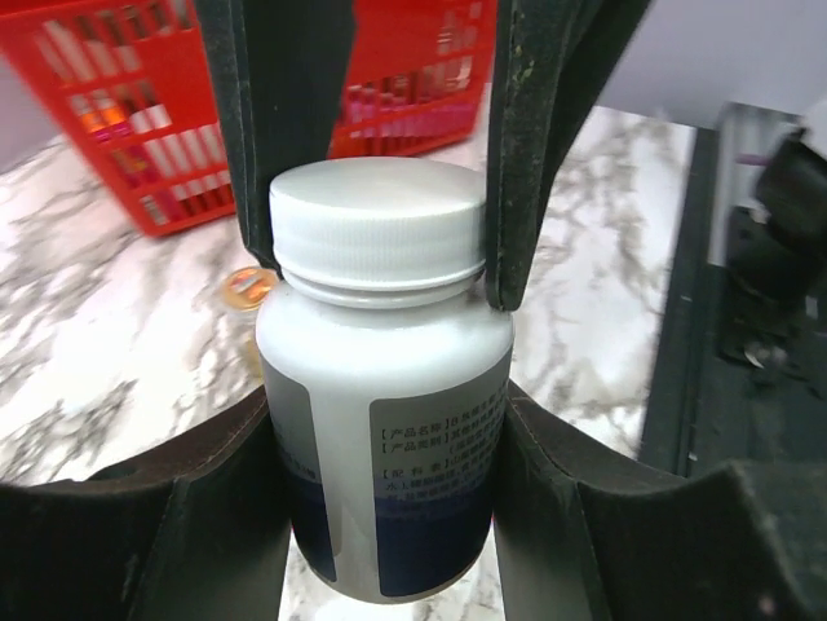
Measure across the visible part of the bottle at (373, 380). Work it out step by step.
True size ≈ 4.4 cm
Edge pixels: (265, 380), (505, 380)
Size in pixels = 505 - 265 = 240 px
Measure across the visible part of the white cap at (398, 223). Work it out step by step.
True size ≈ 3.4 cm
Edge pixels: (272, 223), (483, 223)
Size in pixels = 483 - 272 = 211 px
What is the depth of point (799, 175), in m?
0.356
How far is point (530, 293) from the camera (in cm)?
45.8
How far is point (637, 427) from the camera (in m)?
0.378
